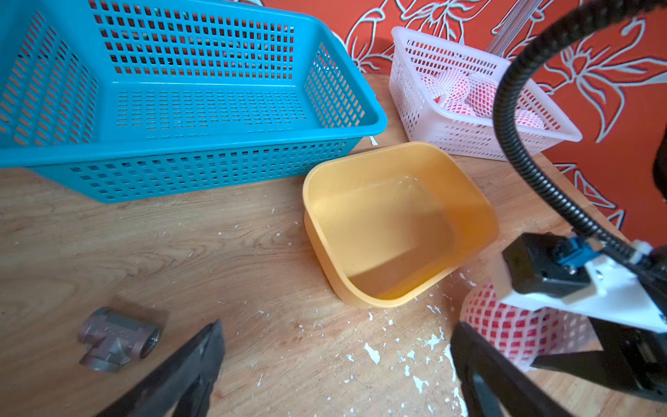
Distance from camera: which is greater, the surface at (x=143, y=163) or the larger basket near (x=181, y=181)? larger basket near (x=181, y=181)
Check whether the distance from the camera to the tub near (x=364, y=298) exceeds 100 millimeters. yes
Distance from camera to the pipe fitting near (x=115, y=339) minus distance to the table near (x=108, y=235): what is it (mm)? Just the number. -55
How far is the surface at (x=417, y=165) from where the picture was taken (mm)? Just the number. 370
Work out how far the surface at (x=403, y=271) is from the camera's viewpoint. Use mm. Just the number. 296
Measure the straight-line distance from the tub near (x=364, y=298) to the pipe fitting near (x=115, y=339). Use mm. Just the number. 192
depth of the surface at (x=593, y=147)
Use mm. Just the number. 572
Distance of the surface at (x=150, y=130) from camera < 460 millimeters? yes
